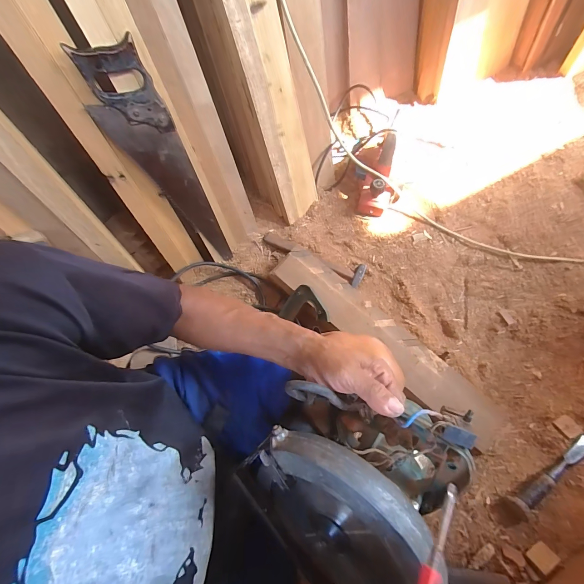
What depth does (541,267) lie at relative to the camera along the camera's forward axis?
83.9cm

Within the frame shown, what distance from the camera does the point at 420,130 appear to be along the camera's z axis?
0.984m

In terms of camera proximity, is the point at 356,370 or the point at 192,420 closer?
the point at 356,370

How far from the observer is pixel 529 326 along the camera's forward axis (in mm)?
786

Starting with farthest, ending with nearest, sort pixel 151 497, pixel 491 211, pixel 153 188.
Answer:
pixel 491 211, pixel 153 188, pixel 151 497

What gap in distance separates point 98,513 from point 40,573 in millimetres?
51

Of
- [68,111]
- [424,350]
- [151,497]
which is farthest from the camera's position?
[424,350]

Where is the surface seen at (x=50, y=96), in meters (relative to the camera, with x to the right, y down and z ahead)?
(-0.353, -0.285, 0.456)

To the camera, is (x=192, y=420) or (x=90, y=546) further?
(x=192, y=420)

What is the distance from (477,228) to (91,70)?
3.072 ft

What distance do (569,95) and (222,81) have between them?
120.7 centimetres

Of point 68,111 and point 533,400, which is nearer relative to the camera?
point 68,111

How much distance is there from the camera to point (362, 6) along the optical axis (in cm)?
89.8

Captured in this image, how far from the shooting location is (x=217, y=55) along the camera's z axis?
2.188 ft

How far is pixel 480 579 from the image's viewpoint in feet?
1.827

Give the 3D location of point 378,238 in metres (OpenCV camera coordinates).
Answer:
(0.242, -0.149, 0.874)

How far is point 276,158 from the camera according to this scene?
0.752 metres

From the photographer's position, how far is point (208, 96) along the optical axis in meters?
0.564

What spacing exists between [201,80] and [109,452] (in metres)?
0.572

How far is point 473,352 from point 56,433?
2.680 ft

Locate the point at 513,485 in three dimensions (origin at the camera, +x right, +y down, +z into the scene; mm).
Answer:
(465, 405, 654)

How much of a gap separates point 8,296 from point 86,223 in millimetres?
403

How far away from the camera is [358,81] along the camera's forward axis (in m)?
1.006
